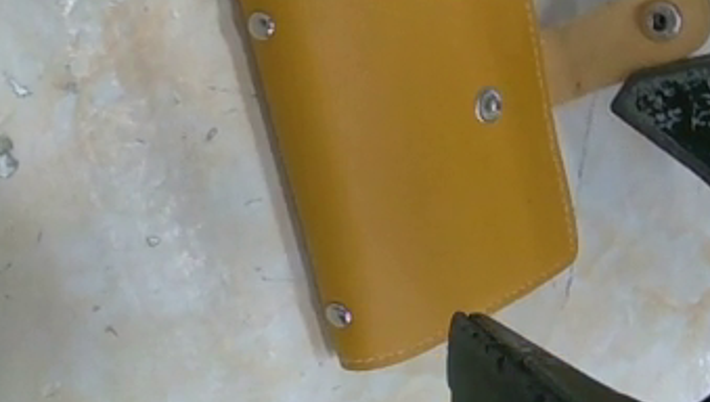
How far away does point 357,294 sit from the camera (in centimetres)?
22.3

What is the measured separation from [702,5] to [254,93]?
115 mm

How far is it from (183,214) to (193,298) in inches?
0.80

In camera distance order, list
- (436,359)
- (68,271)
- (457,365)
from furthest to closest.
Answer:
(436,359)
(68,271)
(457,365)

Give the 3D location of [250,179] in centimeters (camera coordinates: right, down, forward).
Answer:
(-2.6, -0.5, 21.9)

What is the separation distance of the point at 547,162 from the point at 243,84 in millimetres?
86

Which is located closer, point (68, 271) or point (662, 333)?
point (68, 271)

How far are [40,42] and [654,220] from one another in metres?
0.201

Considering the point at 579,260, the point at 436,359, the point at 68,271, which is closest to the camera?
the point at 68,271

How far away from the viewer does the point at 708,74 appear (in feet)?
0.768

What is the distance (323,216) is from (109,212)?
50mm

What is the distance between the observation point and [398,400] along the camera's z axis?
25.1cm

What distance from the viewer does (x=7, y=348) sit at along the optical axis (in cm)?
18.8

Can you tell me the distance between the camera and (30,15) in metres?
0.185

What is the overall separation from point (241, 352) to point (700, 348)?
0.567ft

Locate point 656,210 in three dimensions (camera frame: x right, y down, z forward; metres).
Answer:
(0.092, 0.003, 0.303)

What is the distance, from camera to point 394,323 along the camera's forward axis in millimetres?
229

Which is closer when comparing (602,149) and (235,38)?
(235,38)

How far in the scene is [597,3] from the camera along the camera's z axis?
0.279 meters

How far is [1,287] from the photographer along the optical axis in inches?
7.33

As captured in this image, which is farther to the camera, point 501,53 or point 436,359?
point 436,359

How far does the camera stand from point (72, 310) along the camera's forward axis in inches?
7.71

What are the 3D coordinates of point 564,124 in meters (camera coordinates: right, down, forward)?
(0.059, -0.022, 0.275)
